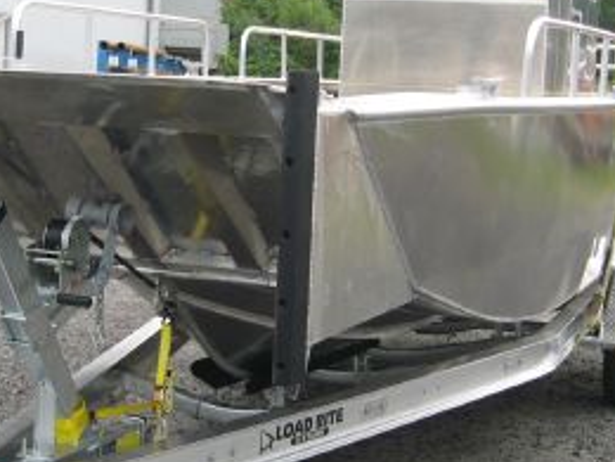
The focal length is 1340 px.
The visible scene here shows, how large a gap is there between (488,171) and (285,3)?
109 ft

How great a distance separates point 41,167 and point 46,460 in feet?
3.47

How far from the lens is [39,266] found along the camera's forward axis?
4.61 m

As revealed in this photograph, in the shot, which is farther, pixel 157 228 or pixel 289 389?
pixel 157 228

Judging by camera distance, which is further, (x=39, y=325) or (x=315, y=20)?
(x=315, y=20)

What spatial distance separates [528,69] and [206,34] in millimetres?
1501

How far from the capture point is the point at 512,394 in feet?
27.2

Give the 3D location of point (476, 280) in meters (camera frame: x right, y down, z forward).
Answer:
(0.64, 0.19, 5.19)

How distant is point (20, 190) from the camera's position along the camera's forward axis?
487 centimetres

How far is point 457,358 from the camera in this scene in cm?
588

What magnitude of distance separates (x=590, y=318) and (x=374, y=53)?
6.39 feet

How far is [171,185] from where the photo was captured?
459cm

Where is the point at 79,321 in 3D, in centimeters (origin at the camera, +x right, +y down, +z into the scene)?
(-155, 61, 905)

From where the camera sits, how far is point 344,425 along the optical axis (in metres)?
4.79

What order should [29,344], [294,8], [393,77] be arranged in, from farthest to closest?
[294,8], [393,77], [29,344]

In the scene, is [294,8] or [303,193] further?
[294,8]

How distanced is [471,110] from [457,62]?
9.57 feet

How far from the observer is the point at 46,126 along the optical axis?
177 inches

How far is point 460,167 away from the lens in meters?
4.77

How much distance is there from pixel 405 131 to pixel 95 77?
3.36 feet

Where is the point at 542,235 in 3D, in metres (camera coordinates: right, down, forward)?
(1.01, 0.02, 5.87)

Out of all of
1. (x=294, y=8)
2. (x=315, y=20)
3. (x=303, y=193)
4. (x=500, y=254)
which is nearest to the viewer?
(x=303, y=193)

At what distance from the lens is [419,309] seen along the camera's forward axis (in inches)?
206
